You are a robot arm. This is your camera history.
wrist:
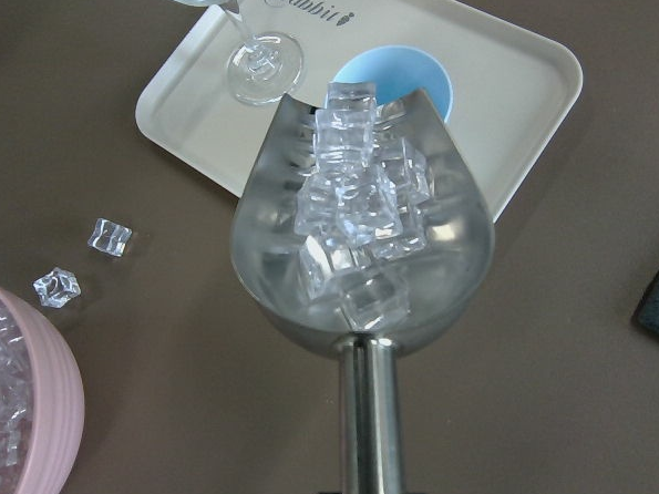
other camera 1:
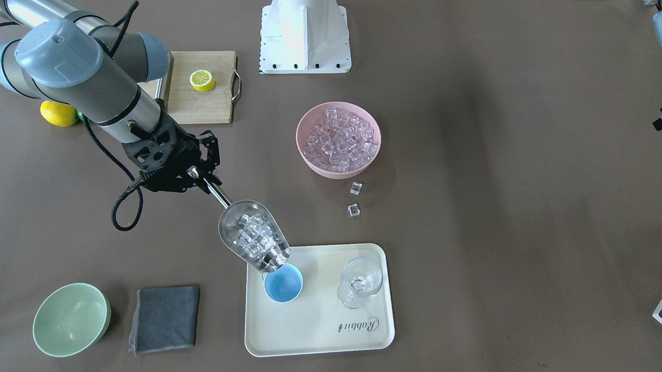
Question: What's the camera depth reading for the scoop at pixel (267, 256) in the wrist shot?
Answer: approximately 6.0 inches

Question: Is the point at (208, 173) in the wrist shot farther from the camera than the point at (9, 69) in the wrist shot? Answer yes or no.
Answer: no

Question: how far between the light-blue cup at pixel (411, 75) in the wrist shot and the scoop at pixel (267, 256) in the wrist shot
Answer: approximately 8.4 inches

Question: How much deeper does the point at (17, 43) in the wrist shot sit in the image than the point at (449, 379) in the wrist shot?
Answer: approximately 6.8 inches

